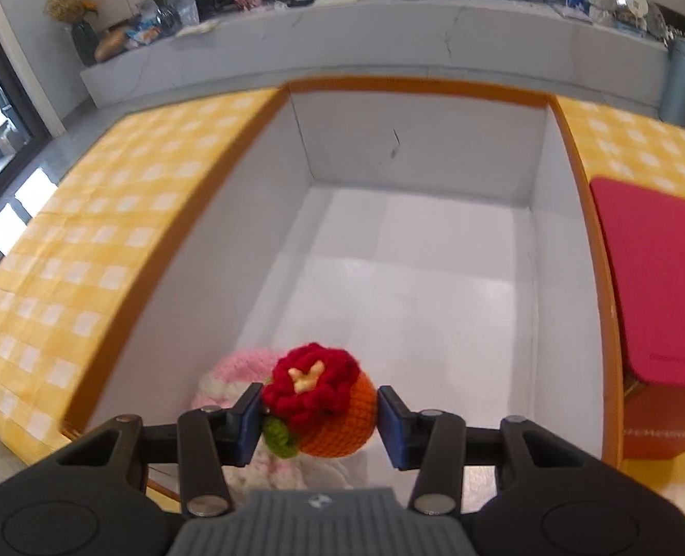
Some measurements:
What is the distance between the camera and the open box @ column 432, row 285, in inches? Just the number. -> 11.0
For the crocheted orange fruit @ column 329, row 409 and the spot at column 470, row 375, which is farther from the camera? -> spot at column 470, row 375
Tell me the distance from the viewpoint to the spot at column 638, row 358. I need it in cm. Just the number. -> 11.2
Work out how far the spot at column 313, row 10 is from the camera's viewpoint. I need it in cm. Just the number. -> 132.8
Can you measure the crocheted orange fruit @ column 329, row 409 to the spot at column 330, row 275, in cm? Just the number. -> 19.7
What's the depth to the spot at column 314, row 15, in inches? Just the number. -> 53.2
